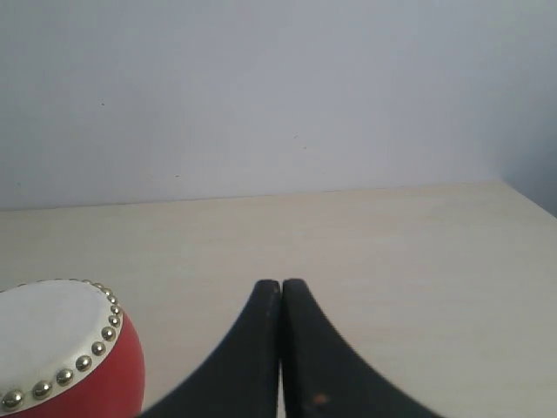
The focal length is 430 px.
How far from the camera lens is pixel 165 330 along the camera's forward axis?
427 mm

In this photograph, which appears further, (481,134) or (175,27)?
(481,134)

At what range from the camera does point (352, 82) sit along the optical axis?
63.5 cm

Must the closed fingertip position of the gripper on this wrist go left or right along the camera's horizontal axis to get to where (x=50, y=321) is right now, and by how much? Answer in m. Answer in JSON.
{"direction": "left", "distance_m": 0.152}

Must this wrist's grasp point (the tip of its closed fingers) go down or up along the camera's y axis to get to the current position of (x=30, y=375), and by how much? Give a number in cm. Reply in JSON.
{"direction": "down", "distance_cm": 7.1}

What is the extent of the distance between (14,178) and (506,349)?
2.318 feet

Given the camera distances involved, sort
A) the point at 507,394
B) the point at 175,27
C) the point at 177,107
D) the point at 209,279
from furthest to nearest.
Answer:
the point at 177,107 → the point at 175,27 → the point at 209,279 → the point at 507,394

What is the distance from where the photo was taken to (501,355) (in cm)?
38.4

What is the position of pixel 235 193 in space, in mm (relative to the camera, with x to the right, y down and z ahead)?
(-70, 2, 712)

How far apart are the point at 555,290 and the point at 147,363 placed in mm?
425

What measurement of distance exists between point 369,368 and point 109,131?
65.1cm

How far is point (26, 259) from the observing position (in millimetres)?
560

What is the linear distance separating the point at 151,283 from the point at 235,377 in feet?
1.496

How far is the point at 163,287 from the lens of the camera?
490 millimetres

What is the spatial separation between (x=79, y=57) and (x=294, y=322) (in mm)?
622

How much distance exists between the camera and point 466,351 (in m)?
0.390

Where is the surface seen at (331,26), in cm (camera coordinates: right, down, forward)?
(7.5, -23.0, 59.8)

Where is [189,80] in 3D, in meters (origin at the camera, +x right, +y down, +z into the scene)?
(-0.128, -0.162, 0.624)

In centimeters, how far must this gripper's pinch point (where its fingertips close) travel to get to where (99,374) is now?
20.2

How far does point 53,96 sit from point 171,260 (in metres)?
0.307

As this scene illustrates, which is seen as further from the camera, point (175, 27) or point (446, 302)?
point (175, 27)

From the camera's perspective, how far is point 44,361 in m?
0.256

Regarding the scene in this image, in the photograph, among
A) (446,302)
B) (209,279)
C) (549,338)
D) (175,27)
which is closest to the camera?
(549,338)

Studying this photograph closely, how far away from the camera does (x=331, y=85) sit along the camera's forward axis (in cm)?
63.6

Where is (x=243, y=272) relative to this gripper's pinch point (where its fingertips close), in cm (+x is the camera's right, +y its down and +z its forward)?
(-4.2, 6.1, 39.3)

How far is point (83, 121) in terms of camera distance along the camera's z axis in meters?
0.646

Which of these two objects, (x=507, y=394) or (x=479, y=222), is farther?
(x=479, y=222)
